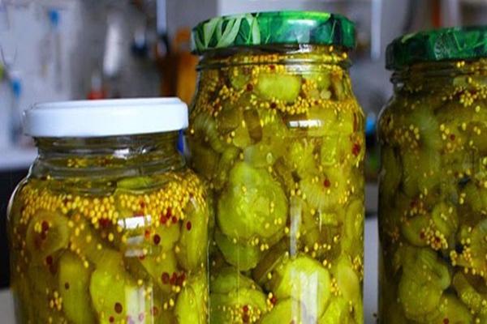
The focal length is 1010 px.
Input: Is the breadth of the pickled cucumber slice @ (252, 205) smaller than 1 centimeter?
Options: No | Yes
Output: No
Input: Next: overall length of the green metal lid @ (273, 31).
Options: 7.0 centimeters | 3.2 centimeters | 0.7 centimeters | 1.5 centimeters
Output: 7.0 centimeters
Input: Give the 3D distance separating the sliced cucumber @ (278, 87) and the jar neck @ (275, 56). Measure in centimetres.
Output: 1.4 centimeters
Input: The white plastic lid @ (105, 118) — depth?
Options: 22.3 centimeters | 38.3 centimeters
Output: 38.3 centimeters
